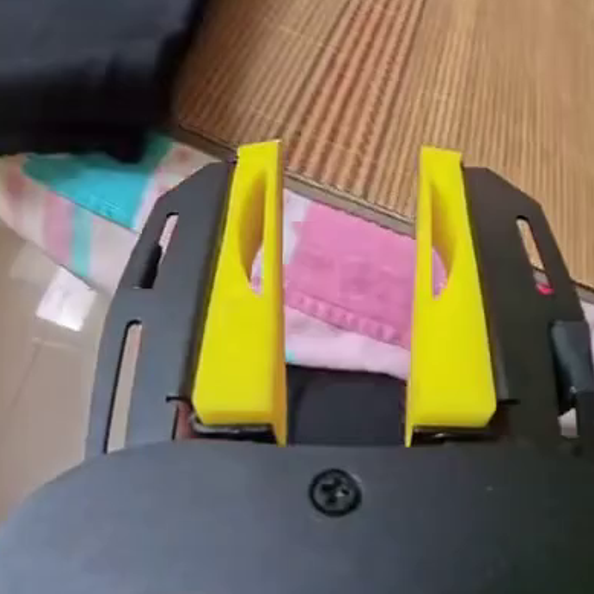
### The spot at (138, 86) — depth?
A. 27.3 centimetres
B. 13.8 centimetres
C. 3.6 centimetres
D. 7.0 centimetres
A. 27.3 centimetres

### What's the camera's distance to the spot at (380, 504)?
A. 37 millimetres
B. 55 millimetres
B. 55 millimetres

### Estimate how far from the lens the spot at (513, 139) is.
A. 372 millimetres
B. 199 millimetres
A. 372 millimetres

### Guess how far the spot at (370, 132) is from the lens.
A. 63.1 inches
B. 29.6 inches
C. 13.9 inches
C. 13.9 inches

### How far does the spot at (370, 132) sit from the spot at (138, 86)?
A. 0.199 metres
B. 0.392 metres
A. 0.199 metres

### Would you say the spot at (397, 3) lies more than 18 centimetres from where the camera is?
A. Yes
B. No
A. Yes

